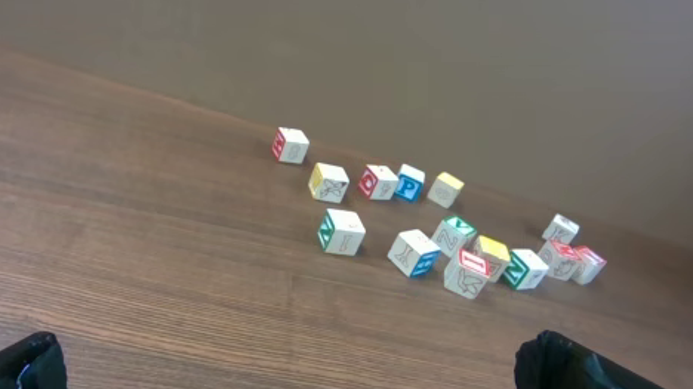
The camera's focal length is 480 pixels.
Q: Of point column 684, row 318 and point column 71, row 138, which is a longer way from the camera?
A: point column 684, row 318
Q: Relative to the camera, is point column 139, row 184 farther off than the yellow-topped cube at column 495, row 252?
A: no
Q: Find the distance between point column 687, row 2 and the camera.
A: 23.7 inches
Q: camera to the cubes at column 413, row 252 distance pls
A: 17.3 inches
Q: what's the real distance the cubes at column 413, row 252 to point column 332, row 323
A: 4.5 inches
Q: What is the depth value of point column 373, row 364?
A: 13.4 inches
